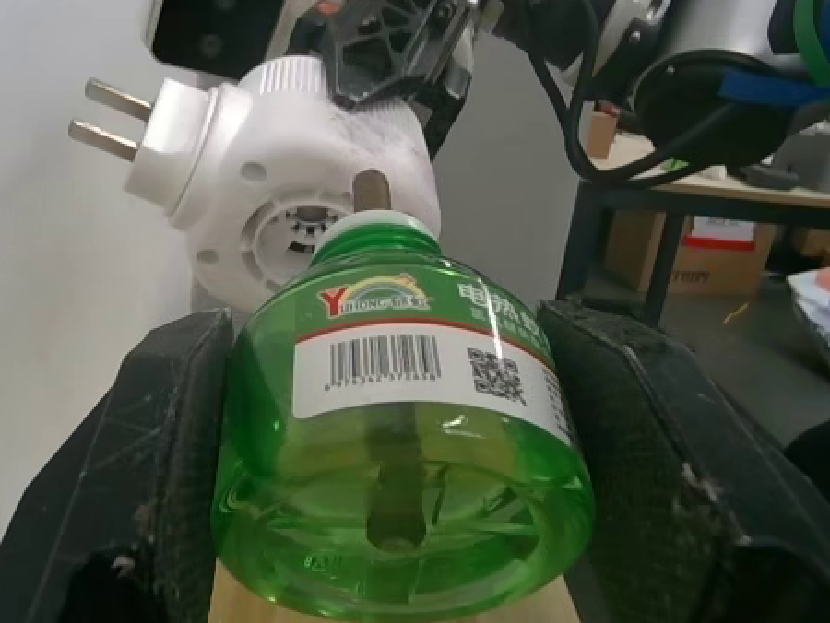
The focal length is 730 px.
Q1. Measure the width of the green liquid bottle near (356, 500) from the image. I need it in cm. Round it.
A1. ~4 centimetres

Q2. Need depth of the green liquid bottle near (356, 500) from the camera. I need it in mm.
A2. ~74 millimetres

